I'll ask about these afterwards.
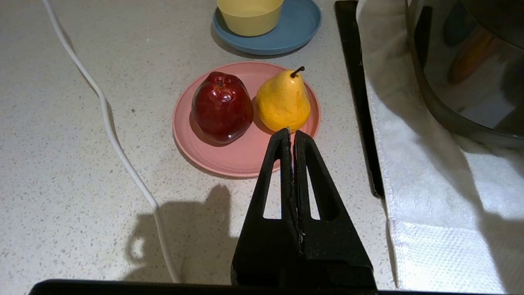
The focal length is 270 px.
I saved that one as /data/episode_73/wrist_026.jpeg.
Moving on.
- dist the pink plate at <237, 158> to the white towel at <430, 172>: 23.5 centimetres
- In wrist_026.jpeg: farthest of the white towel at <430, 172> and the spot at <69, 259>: The white towel at <430, 172>
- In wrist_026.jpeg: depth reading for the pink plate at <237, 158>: 32.6 centimetres
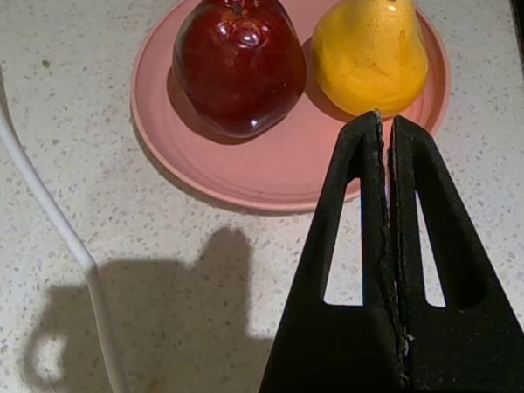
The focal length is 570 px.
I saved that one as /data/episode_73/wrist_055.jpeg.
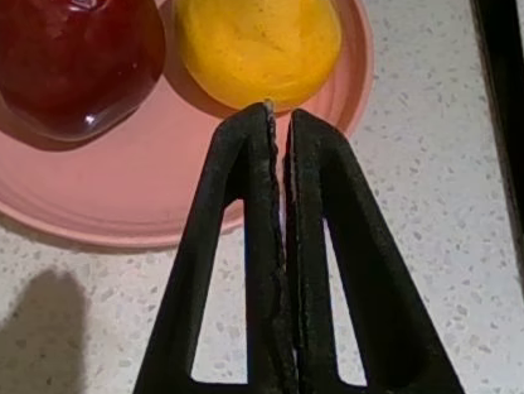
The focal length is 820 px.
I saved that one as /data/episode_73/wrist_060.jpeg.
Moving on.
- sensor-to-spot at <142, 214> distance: 31.5 centimetres
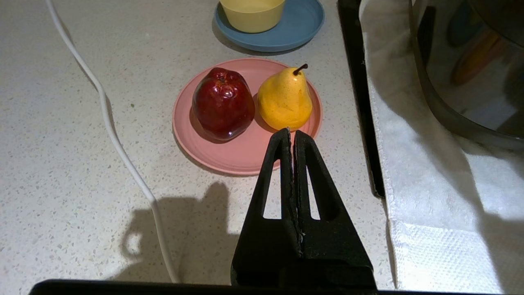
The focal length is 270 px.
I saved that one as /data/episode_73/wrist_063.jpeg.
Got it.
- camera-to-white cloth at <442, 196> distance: 30.3 centimetres
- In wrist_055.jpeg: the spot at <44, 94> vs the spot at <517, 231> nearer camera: The spot at <517, 231>
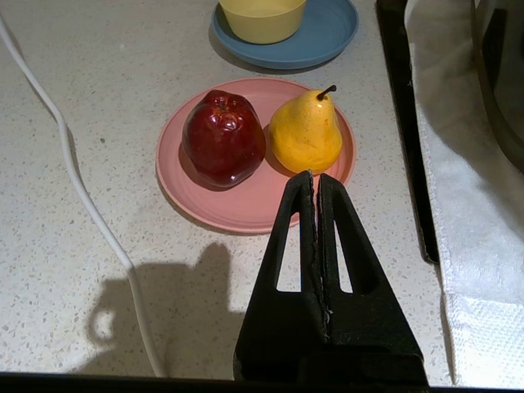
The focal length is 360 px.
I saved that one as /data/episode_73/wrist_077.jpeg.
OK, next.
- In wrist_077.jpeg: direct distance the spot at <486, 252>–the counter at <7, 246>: 41.5 centimetres
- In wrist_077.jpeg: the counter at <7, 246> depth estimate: 31.0 centimetres
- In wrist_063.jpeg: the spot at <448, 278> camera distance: 25.9 centimetres
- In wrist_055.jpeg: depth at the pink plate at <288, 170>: 32.4 centimetres
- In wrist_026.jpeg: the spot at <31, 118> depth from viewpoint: 36.1 centimetres
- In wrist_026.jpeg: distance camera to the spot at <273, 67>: 40.3 centimetres
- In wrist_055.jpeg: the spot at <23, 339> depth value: 29.4 centimetres
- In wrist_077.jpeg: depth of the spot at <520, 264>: 29.3 centimetres
